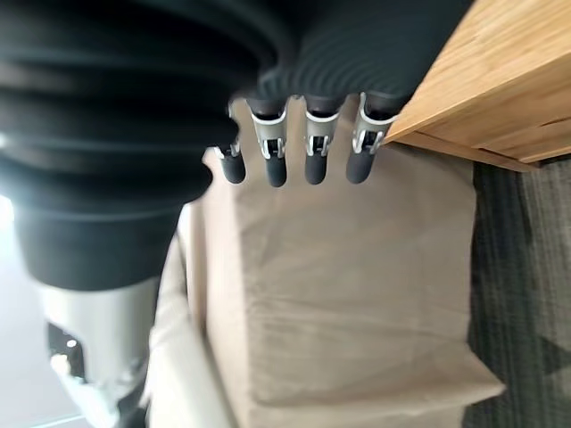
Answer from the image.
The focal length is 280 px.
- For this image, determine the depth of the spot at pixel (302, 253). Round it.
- It's roughly 14in from the lens.
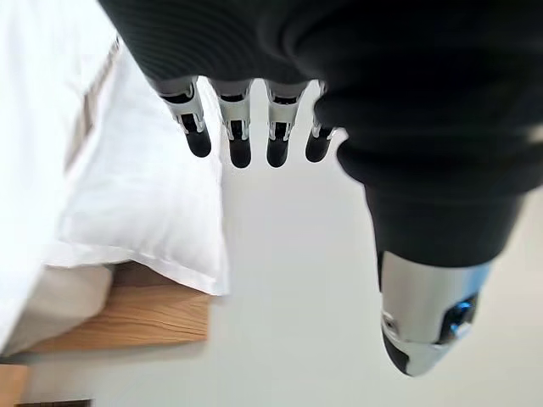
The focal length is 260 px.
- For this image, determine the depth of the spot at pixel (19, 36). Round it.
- It's roughly 11in from the lens.
